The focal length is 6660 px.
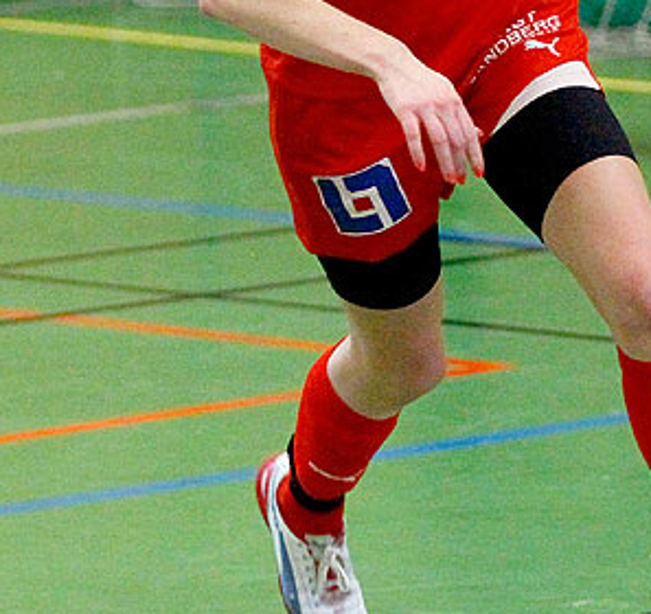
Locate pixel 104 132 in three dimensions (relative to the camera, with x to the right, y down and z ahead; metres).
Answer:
(-0.58, -0.46, 17.40)

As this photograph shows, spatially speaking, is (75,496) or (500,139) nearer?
(500,139)

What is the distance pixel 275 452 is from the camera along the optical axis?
11306 mm

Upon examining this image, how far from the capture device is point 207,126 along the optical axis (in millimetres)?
17542

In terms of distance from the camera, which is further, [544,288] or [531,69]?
[544,288]

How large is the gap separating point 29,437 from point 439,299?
8.40 ft

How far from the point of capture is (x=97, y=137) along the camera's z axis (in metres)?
17.3

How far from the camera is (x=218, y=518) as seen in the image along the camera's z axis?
10.5m

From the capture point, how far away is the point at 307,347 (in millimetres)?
12841

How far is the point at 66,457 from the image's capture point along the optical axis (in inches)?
445

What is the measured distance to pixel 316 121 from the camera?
8766 mm

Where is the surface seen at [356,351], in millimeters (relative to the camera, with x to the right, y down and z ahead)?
(42, 62, 9206)

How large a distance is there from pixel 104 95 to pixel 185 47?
5.42ft

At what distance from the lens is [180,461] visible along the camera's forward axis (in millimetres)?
11211

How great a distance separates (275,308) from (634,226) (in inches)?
206

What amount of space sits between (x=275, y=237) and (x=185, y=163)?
5.51 feet

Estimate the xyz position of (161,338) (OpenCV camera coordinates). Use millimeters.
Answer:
(-321, 62, 12994)

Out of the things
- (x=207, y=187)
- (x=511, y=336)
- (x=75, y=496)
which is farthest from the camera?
(x=207, y=187)

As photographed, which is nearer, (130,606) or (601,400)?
(130,606)

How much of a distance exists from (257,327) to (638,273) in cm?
492

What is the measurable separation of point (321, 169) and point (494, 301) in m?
4.84

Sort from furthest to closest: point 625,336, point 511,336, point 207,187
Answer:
point 207,187 → point 511,336 → point 625,336

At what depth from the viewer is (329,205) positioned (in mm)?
8822
